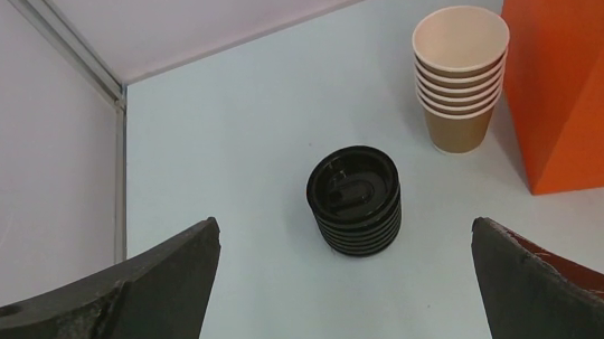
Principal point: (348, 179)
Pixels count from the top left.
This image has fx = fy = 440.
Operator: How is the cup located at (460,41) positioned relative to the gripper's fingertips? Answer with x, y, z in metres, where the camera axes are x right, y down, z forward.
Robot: (0.114, -0.155, 0.288)
